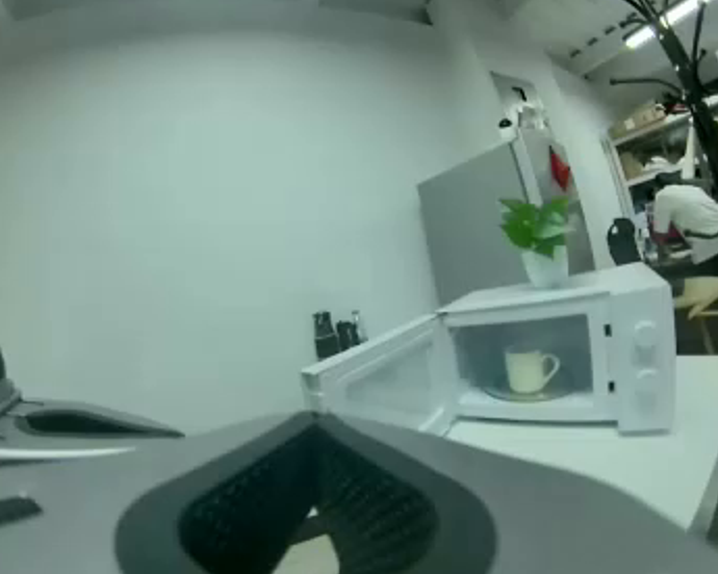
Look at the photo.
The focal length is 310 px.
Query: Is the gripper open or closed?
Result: The gripper looks closed, with its tips meeting.
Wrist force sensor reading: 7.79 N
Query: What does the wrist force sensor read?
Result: 7.79 N
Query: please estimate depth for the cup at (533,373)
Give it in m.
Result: around 0.610 m
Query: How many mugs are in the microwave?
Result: One mug
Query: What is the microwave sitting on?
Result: A white tabletop
